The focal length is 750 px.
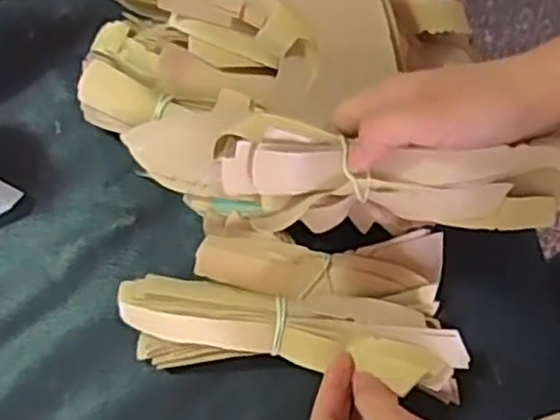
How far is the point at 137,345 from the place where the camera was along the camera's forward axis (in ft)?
1.51

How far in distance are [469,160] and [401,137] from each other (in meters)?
0.04

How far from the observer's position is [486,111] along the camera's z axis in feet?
1.14

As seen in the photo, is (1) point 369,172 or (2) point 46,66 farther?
(2) point 46,66

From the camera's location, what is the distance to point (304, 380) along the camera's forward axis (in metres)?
0.45

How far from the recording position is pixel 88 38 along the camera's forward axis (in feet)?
1.75

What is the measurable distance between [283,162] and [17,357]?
0.731 feet

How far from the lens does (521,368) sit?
452mm

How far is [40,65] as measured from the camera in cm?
52.6

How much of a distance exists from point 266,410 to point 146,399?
0.240 ft

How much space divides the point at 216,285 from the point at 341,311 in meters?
0.08

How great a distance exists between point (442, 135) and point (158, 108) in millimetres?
186

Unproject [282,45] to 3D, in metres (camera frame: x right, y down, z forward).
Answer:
(0.002, -0.096, 0.437)

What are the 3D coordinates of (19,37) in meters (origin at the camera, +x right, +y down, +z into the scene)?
(-0.180, -0.120, 0.532)

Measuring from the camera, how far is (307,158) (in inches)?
14.72

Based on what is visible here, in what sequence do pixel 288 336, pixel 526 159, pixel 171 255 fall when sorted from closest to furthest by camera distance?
pixel 526 159 → pixel 288 336 → pixel 171 255

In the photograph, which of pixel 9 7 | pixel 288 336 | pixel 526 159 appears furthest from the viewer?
pixel 9 7

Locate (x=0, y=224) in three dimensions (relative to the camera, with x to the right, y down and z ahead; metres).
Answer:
(-0.178, 0.009, 0.491)

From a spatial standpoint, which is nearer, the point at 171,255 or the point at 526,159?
the point at 526,159

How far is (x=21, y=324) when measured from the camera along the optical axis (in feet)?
1.57

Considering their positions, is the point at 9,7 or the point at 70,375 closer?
the point at 70,375

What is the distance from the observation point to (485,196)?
1.236 feet

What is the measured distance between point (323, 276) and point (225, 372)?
0.273 ft
